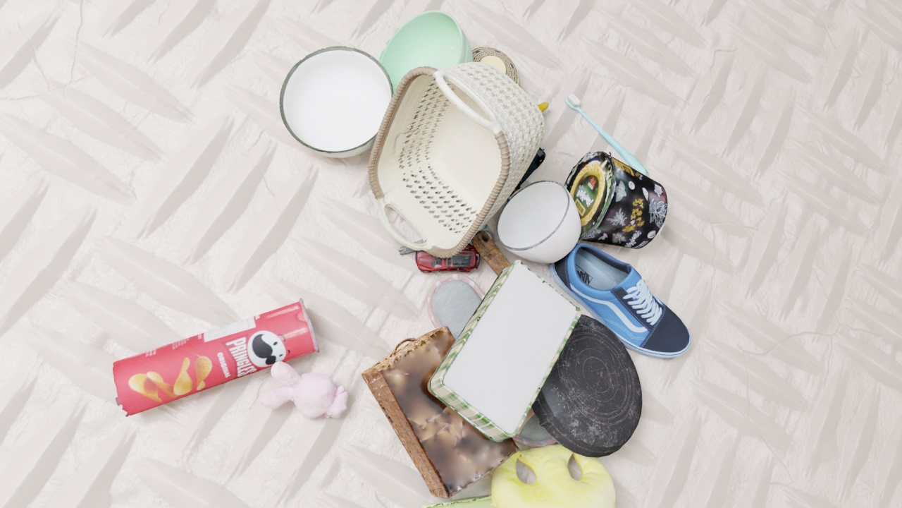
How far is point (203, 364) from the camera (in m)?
0.757
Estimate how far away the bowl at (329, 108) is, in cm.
88.7
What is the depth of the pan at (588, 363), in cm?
88.0
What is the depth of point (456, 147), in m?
0.759
